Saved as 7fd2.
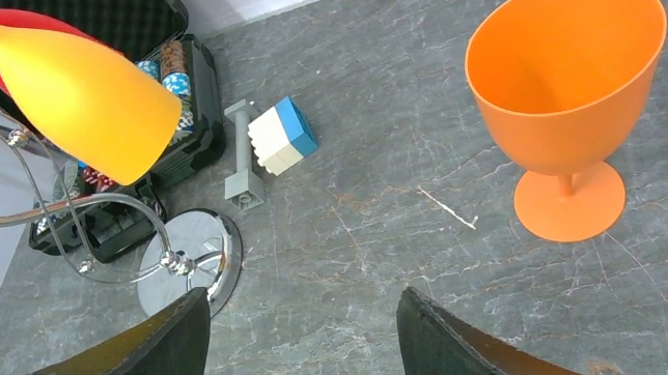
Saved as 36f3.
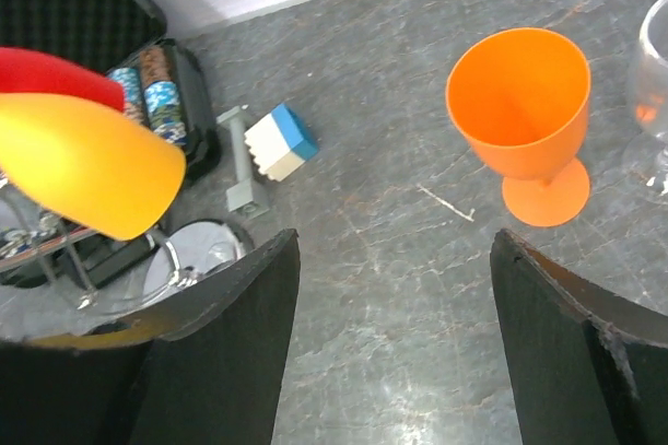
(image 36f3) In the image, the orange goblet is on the right.
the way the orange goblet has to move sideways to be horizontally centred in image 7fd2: left.
